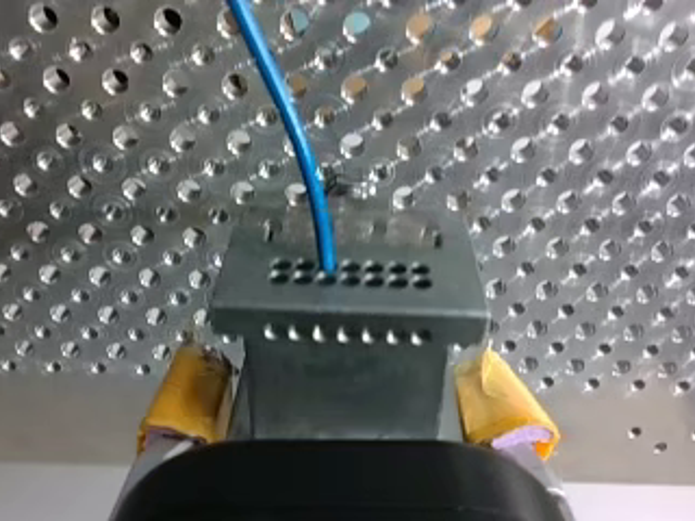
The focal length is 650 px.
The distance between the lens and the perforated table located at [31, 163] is 237mm.
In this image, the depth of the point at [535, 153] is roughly 234mm.
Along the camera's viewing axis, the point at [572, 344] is 281mm out.
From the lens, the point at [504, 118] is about 227mm away.
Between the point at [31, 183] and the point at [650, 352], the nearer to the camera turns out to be the point at [31, 183].
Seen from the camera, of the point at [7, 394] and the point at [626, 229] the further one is the point at [7, 394].
